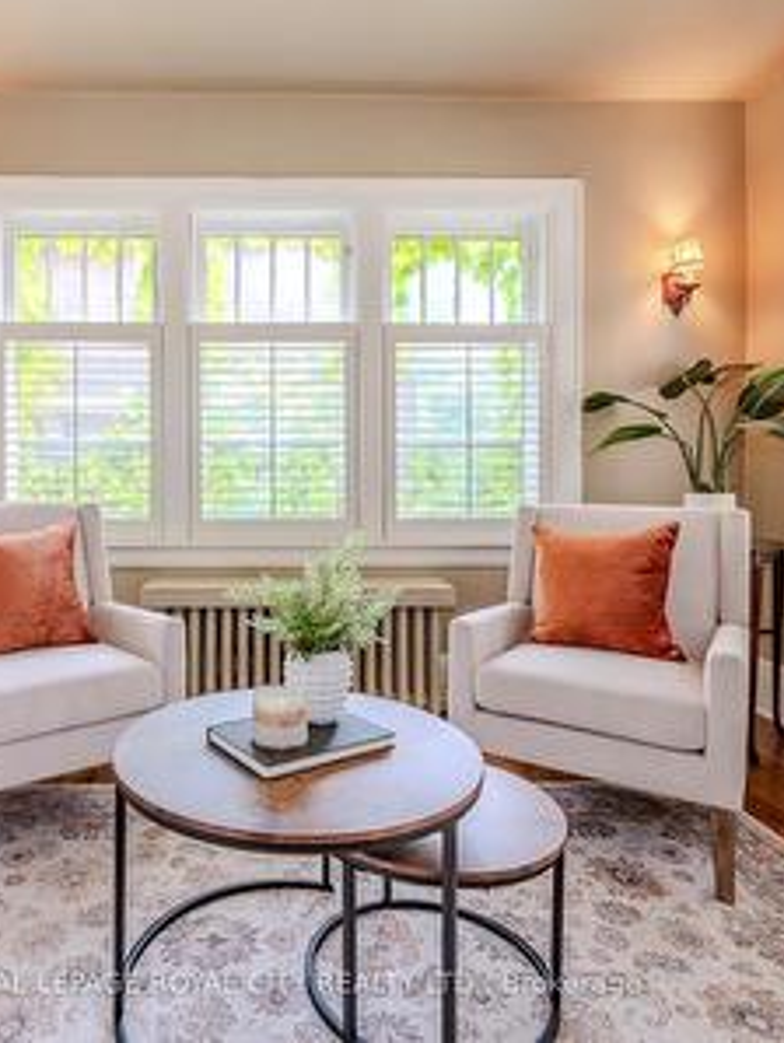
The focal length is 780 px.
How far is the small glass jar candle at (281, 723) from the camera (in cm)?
152.8
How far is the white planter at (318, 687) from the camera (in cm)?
166.0
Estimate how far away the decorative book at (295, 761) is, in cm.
153.7
